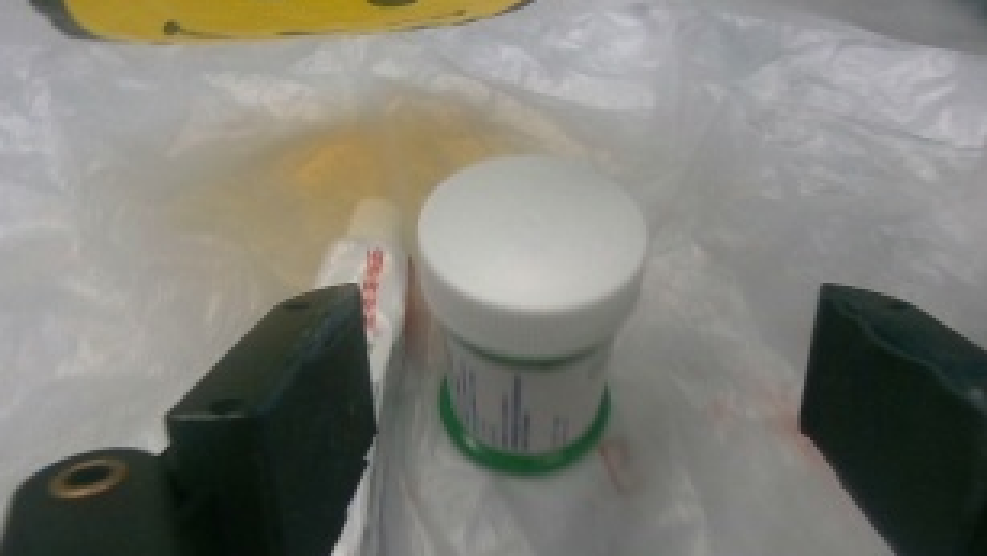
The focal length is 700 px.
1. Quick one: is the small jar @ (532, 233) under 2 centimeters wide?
no
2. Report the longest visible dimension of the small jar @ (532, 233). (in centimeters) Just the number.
6.2
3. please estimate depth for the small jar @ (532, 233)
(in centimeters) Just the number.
11.9
